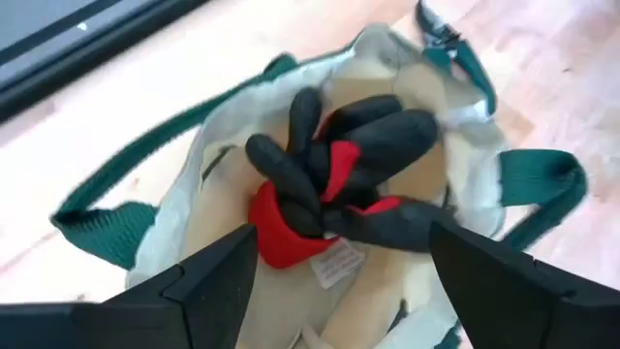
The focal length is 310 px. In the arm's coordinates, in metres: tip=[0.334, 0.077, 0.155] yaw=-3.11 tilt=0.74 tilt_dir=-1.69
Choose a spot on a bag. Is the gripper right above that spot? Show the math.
Bag: at (315, 308)
Where the gripper would land: (300, 272)
Gap right in the image ≈ 0.012 m
Gap up in the image ≈ -0.027 m
Image right, in the arm's axes = (cos(yaw), sin(yaw)) = (cos(-3.11), sin(-3.11)) = (-1.000, -0.032)
Image up, in the arm's axes = (-sin(yaw), cos(yaw)) = (0.032, -1.000)
Move = gap right · image right + gap up · image up = 0.012 · (-1.000, -0.032) + (-0.027) · (0.032, -1.000) = (-0.013, 0.027) m
Target = tip + move = (0.334, 0.077) + (-0.013, 0.027) = (0.321, 0.104) m
Length of the move = √((-0.013)² + 0.027²) = 0.030 m
Lined up (within 0.02 m)? 0.030 ≥ 0.02, so no
